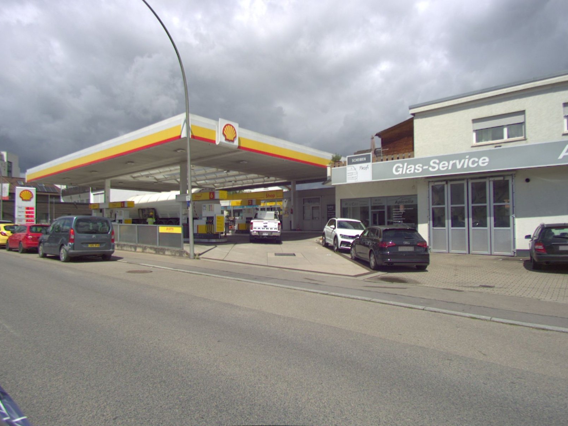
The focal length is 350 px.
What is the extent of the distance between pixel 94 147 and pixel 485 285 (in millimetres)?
21555

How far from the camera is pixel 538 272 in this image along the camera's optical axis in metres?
10.9

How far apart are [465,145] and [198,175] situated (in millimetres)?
19444

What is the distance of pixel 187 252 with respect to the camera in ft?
48.3

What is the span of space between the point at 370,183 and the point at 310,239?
6293 mm

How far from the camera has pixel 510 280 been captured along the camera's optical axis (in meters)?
9.56

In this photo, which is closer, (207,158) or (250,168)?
(207,158)

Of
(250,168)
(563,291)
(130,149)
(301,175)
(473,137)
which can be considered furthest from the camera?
(301,175)

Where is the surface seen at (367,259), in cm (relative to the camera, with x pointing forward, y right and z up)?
(1216, 285, -154)

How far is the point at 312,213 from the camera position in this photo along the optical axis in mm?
31011

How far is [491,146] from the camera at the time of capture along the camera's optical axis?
16397 mm

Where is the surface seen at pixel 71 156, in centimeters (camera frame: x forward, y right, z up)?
(2380, -1459, 377)

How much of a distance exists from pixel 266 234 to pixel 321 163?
6.71 m

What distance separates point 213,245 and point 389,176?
9.86 m

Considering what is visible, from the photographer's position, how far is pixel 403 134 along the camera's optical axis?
1941 centimetres

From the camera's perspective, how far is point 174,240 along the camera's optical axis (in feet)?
50.9

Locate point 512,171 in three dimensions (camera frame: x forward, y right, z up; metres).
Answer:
(15.60, 9.81, 1.74)

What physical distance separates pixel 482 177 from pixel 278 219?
10649 mm

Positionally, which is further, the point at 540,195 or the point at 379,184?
the point at 379,184

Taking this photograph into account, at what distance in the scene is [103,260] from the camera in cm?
1427

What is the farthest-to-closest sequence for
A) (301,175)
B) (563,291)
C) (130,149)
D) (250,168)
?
1. (301,175)
2. (250,168)
3. (130,149)
4. (563,291)

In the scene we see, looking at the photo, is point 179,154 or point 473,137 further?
point 179,154

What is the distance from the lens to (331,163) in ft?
73.6
